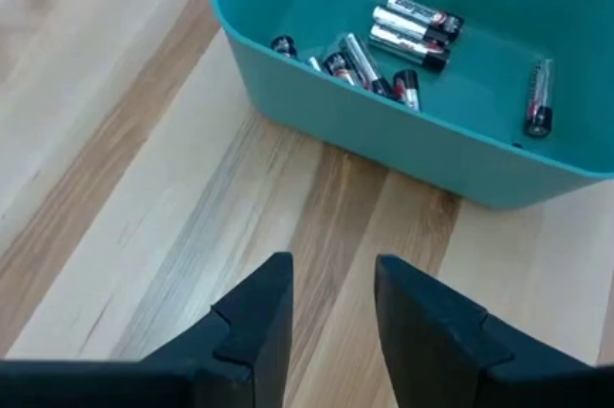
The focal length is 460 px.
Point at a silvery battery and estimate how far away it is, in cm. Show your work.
Location: (386, 17)
Edge pixels: (374, 13), (449, 43)
Apparent size = √((449 − 374)² + (43 − 13)²) = 81 px
True size ≈ 4.9 cm
Depth = focal length × true size / apparent size = 460 × 4.9 / 81 = 27.8 cm
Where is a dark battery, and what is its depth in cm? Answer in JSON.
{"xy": [406, 78], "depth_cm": 26.2}
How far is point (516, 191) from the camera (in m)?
0.213
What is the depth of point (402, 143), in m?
0.214
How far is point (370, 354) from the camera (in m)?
0.222
